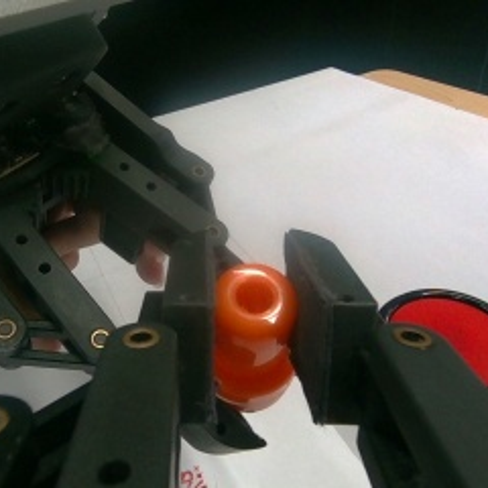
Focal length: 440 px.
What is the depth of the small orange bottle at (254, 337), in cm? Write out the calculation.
True span ≈ 3.1 cm
Opposite edges: (252, 410), (257, 265)
Apparent span = √((257 − 252)² + (410 − 265)²) = 145 px
Distance = focal length × true span / apparent span = 440 × 3.1 / 145 = 9.4 cm
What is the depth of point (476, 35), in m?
1.220
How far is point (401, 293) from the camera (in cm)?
25.4
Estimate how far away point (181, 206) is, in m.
0.134
